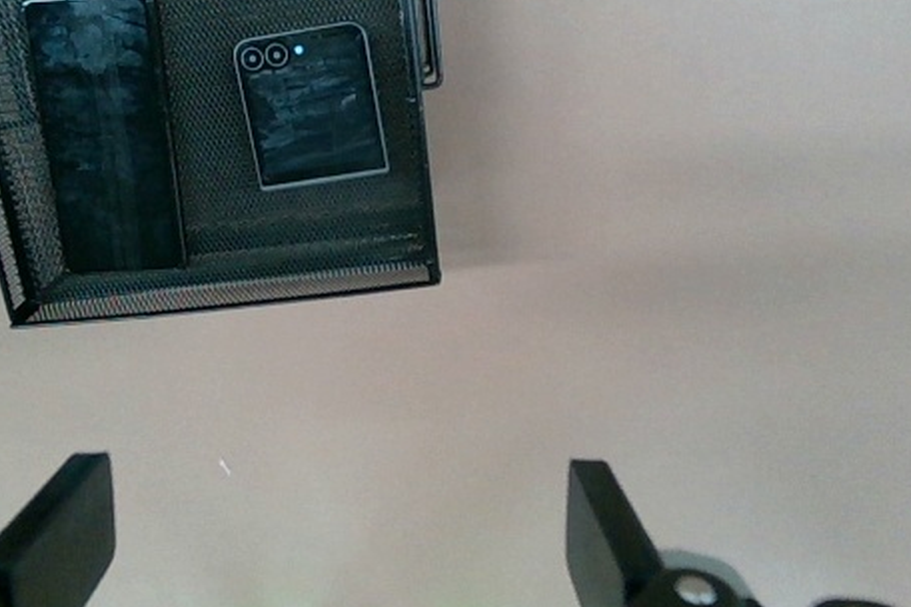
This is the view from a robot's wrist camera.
Q: If the arm reached for the image centre instead of the small square black phone near (306,82), which way would it need to shift to reach the small square black phone near (306,82), left or right?
A: Left.
Q: Sweeping across the image from its left edge, which of the small square black phone near (306,82) or the long slim black phone near (94,44) would the gripper draw level with first?
A: The long slim black phone.
